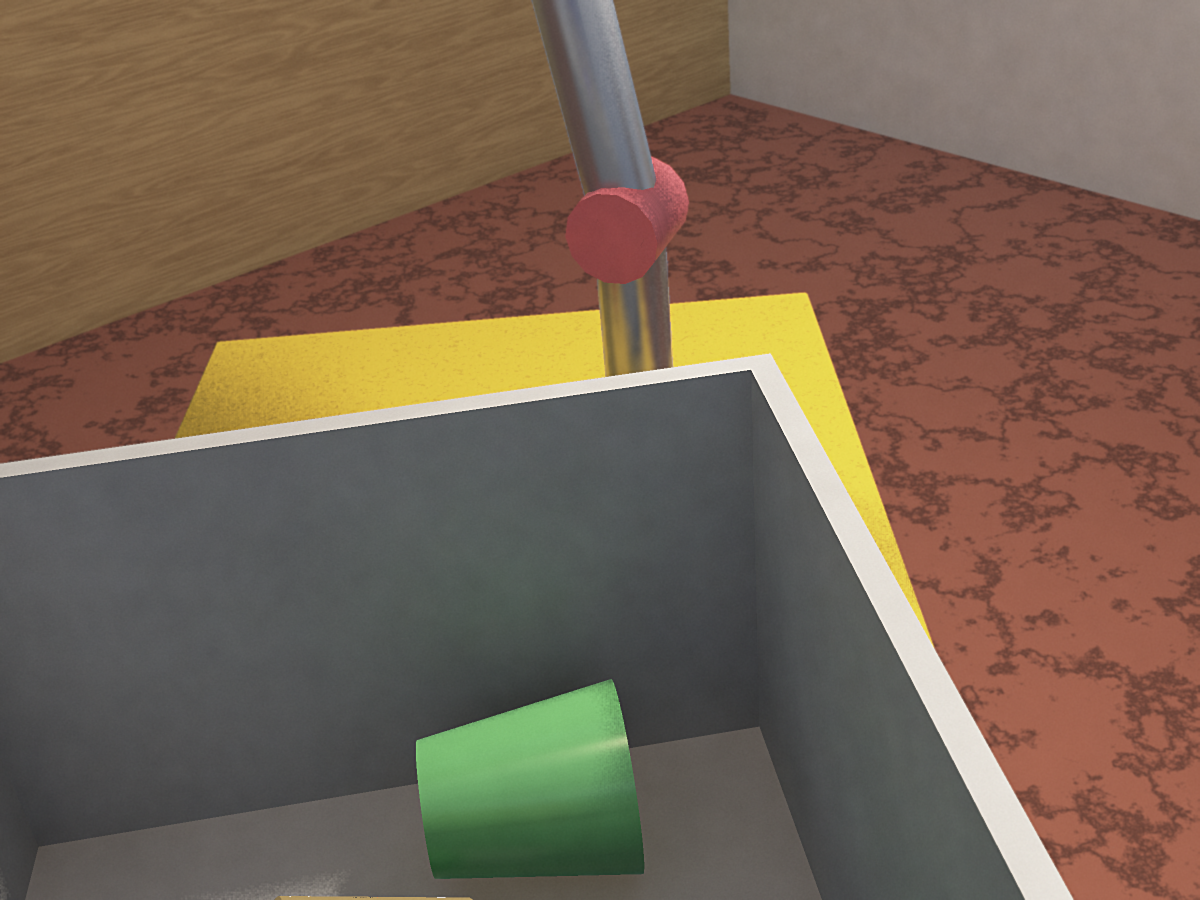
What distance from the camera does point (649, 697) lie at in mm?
717

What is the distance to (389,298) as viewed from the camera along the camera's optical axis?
9.635 ft

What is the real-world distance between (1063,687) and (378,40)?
6.915ft

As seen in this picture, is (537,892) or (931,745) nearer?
(931,745)

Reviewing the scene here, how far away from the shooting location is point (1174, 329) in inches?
100.74

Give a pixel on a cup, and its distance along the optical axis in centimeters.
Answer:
(533,792), 61.3 centimeters

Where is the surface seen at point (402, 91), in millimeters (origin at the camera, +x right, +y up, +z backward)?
(-455, 826, -3202)

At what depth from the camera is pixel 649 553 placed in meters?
0.669

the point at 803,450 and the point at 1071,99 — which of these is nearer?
the point at 803,450

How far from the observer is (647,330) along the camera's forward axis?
2.798 ft

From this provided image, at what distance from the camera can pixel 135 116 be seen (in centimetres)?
281.6

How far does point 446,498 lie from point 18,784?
26.3 cm

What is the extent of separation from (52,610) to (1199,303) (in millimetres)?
2460

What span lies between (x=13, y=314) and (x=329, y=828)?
239.1 cm

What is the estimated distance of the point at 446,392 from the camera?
1.081 m

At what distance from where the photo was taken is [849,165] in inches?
132.72

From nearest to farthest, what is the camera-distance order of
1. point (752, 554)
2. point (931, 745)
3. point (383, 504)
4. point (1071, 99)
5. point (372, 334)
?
point (931, 745) → point (383, 504) → point (752, 554) → point (372, 334) → point (1071, 99)

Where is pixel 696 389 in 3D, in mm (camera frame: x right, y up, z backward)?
(43, 27, -625)
